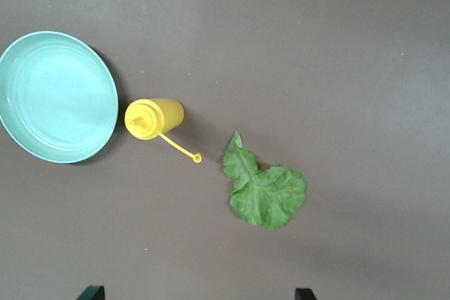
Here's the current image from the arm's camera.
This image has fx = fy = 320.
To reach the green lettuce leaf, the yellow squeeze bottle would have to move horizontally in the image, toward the right.
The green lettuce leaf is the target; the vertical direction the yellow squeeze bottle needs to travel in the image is down.
